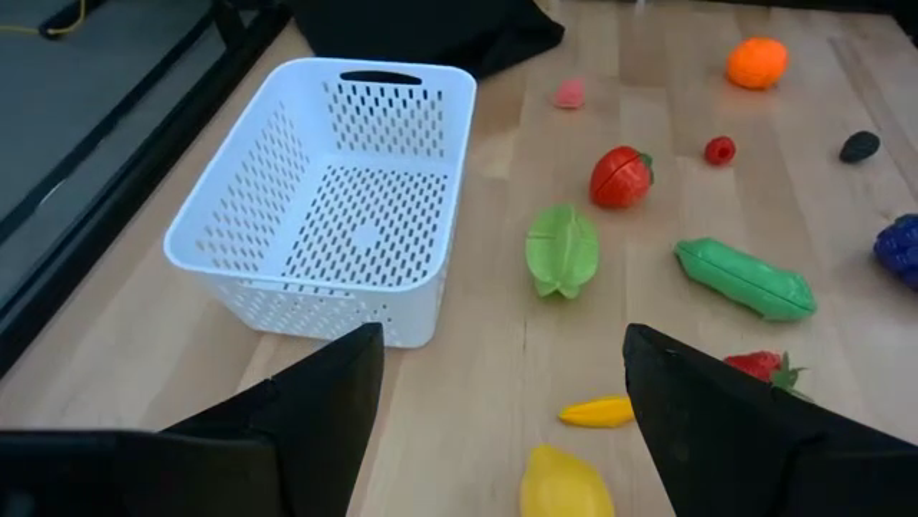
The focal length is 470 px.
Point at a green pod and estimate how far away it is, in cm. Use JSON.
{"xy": [766, 287], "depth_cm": 29.5}
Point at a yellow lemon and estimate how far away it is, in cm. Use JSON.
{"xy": [562, 488], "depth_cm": 21.4}
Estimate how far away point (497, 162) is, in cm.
39.9
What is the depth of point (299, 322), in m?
0.271
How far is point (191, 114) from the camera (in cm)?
41.3
